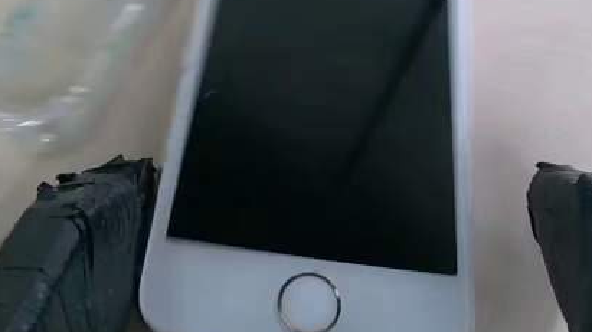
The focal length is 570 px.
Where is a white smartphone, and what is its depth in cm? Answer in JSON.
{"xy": [311, 229], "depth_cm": 9.2}
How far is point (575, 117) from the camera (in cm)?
11.9
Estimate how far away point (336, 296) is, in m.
0.088
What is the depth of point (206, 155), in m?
0.096
